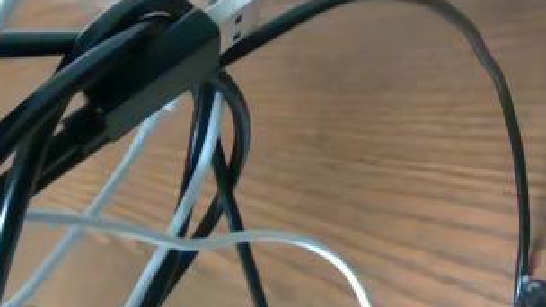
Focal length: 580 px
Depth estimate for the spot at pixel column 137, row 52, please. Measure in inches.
4.9

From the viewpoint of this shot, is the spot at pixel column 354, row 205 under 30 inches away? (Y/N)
Y

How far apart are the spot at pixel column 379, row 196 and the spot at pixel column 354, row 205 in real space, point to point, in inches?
0.7

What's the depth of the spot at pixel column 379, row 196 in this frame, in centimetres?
33.7

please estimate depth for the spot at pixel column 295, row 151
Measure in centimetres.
39.0

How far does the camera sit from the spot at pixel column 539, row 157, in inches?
10.9

